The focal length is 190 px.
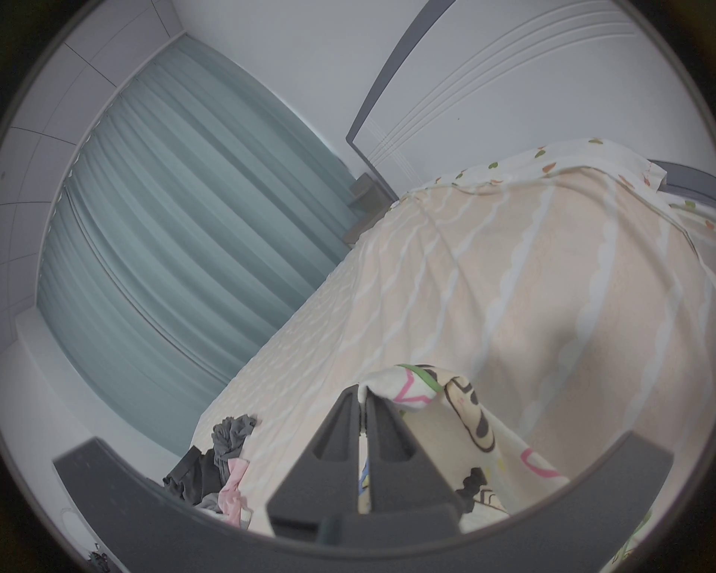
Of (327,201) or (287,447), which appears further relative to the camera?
(327,201)

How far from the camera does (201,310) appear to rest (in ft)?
3.536

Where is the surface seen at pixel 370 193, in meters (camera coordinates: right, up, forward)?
(0.075, 0.533, 1.040)

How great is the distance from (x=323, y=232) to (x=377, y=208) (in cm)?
40.0

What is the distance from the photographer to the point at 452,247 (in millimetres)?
233

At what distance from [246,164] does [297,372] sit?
4.078 feet

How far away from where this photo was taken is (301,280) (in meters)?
1.256

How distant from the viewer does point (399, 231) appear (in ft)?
1.353

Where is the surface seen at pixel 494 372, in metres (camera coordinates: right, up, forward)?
(0.126, -0.079, 0.145)

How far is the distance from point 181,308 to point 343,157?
1.473m

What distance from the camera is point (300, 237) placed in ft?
3.899

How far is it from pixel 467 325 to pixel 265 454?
1.629 ft

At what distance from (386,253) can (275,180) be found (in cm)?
107.4

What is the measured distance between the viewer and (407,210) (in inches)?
18.36

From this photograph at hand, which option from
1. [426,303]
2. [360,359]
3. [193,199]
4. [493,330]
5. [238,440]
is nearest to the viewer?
[493,330]

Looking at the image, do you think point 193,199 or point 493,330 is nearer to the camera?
point 493,330

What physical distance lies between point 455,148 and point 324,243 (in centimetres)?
99.4

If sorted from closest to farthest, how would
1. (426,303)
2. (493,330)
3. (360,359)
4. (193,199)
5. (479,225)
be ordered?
(493,330)
(479,225)
(426,303)
(360,359)
(193,199)

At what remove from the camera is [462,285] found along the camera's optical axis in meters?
0.205

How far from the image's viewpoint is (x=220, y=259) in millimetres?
1057

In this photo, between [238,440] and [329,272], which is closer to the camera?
[238,440]

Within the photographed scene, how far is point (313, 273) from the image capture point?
1.272 meters

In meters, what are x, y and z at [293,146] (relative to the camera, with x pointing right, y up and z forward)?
(-0.420, 0.920, 1.053)
